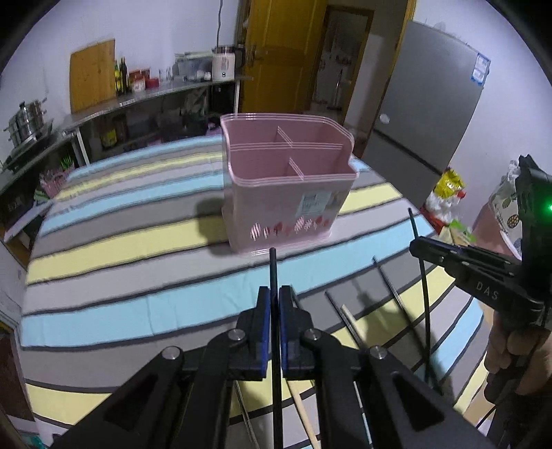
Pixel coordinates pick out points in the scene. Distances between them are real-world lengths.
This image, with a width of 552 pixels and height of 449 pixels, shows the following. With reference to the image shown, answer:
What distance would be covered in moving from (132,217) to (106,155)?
4.123 feet

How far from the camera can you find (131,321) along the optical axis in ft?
0.592

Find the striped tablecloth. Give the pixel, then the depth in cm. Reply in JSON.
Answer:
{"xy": [137, 249], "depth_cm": 23.8}

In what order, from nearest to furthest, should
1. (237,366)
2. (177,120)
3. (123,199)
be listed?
(237,366), (123,199), (177,120)

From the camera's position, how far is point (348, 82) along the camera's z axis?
2954mm

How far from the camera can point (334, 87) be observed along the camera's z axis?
3.127 metres

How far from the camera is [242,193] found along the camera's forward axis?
19.0cm

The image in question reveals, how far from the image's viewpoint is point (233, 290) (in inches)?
8.93

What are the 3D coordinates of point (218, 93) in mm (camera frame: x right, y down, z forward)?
(-419, -1106, 1318)

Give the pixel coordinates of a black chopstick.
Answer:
(273,266)

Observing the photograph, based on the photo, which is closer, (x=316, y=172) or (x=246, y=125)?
(x=246, y=125)

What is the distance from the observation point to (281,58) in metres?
1.231

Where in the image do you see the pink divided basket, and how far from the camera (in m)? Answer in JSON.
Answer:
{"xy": [286, 186], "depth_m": 0.197}

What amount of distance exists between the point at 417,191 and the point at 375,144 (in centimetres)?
36.8

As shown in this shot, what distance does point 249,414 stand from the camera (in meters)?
0.146

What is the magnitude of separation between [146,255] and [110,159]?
14.67 inches

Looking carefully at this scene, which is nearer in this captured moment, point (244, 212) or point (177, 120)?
point (244, 212)

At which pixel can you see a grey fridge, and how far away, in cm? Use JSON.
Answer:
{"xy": [431, 103], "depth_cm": 68.0}

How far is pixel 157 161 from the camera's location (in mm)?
383

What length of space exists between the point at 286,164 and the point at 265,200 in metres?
0.057

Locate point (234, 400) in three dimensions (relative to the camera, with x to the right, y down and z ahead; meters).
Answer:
(-0.036, 0.153, 0.154)
